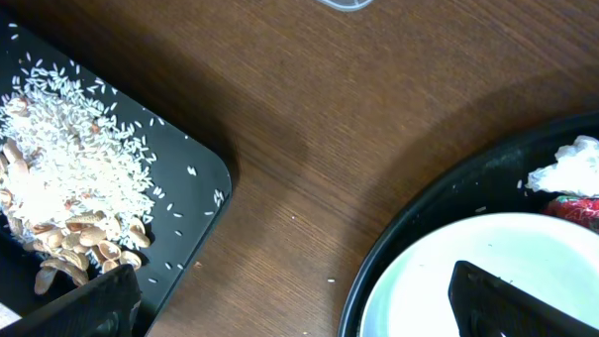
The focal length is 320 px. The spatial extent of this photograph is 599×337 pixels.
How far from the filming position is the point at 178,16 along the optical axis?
9.01 inches

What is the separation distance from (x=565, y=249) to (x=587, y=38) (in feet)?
0.448

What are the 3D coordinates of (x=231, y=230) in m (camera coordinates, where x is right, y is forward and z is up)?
(-0.053, 0.249, -0.048)

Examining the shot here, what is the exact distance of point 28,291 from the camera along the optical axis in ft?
0.802

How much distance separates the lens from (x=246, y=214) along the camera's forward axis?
0.807 ft

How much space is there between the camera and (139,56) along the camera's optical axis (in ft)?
0.776

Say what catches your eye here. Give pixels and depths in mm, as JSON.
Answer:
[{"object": "plate", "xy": [415, 284], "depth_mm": 231}, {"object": "flat tray", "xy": [182, 246], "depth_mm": 253}]

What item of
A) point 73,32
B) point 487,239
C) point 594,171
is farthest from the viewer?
point 73,32

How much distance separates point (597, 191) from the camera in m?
0.195

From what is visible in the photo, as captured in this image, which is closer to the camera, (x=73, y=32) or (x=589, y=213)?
(x=589, y=213)

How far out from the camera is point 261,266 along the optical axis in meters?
0.251

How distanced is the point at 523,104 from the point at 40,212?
0.364 m

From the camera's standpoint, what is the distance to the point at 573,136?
0.196 meters

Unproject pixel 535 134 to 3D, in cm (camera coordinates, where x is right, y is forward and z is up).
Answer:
(14.5, 19.7, 2.1)

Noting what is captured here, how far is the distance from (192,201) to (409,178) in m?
0.161

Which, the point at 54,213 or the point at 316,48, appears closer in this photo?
the point at 316,48

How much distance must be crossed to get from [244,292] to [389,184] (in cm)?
14.2

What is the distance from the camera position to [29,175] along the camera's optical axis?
0.247 metres
